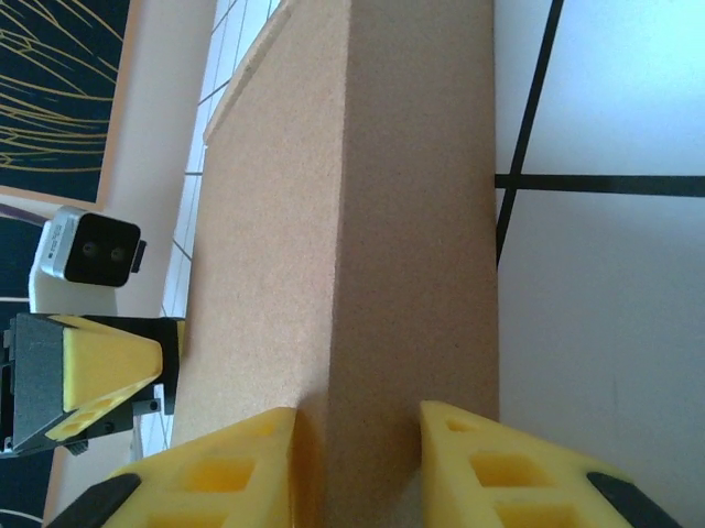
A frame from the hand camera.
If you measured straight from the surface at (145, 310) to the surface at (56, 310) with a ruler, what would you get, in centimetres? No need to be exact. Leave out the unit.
49

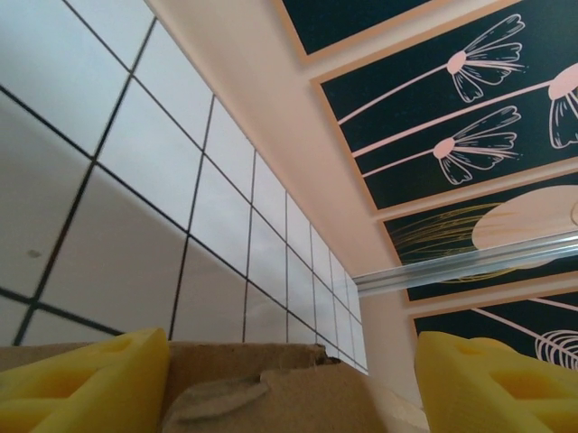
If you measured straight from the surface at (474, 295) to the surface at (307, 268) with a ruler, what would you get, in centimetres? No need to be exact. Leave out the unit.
47

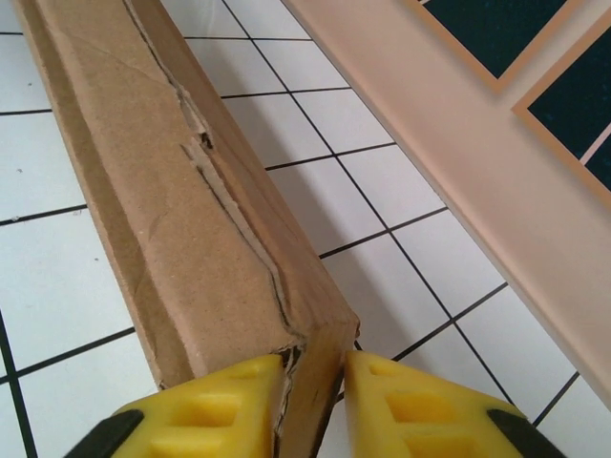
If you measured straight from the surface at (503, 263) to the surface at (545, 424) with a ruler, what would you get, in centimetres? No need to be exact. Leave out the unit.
16

